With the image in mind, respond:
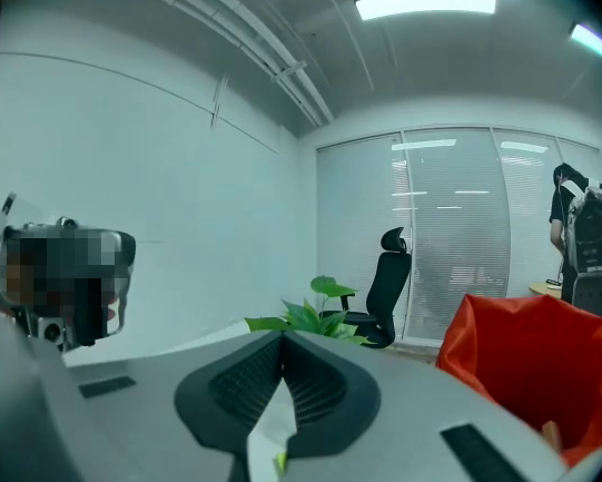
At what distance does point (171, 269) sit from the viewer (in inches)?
34.51

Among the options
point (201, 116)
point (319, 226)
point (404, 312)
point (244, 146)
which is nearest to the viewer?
point (201, 116)

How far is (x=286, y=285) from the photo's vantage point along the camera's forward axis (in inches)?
75.88

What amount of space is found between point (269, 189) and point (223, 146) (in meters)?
0.645

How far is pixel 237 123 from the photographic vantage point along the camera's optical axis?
1348 mm

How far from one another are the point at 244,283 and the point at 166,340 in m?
0.758

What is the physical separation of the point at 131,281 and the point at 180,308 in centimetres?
36.8

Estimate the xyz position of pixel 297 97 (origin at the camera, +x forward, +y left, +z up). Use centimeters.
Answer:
(156.2, 0.7, 161.2)

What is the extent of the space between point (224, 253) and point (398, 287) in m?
1.279

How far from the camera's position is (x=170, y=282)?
864 millimetres

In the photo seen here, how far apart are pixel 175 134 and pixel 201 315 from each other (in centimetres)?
132.5

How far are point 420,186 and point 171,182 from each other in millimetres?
2209

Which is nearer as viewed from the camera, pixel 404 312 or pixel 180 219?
pixel 180 219

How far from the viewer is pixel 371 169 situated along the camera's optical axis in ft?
5.947

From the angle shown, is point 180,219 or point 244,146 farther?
point 244,146

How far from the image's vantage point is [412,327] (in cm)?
153.4

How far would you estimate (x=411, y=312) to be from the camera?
1556mm

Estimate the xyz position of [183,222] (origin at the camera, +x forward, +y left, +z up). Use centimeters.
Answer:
(96.1, 78.4, 13.4)

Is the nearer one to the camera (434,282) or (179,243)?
(179,243)

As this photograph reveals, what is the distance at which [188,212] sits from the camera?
995 millimetres

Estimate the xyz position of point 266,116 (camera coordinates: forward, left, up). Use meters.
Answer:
(1.697, 0.379, 1.475)

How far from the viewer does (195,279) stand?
1012 mm

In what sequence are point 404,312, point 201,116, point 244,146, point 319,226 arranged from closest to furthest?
point 201,116, point 244,146, point 404,312, point 319,226
